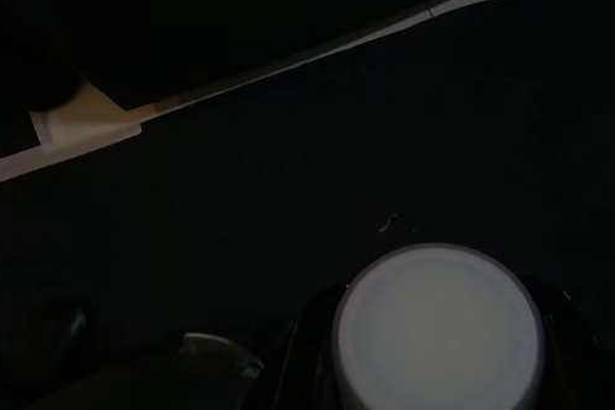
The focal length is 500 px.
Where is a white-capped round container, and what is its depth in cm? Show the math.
Position in the image: (438, 334)
Endpoints: (334, 361), (543, 361)
Size in the image = 543 − 334 = 209 px
Actual size ≈ 3.1 cm
Depth = focal length × actual size / size in the image = 500 × 3.1 / 209 = 7.4 cm
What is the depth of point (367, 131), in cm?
67.9
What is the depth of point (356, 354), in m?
0.074
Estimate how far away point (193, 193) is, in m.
0.654
